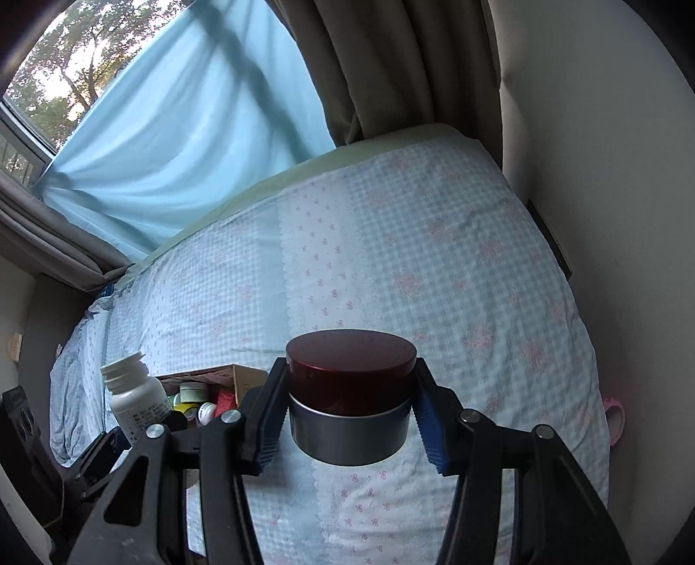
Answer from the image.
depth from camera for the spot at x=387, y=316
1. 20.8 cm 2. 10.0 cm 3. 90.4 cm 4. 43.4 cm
4
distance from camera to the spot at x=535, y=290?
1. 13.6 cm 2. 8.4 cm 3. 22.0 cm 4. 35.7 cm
4
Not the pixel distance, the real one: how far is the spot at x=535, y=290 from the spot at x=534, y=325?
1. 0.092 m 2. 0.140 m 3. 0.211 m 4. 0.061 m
4
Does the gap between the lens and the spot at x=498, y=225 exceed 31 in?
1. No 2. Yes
1
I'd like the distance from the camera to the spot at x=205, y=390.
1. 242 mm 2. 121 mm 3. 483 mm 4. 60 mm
3
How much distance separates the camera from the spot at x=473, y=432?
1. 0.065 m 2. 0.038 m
1
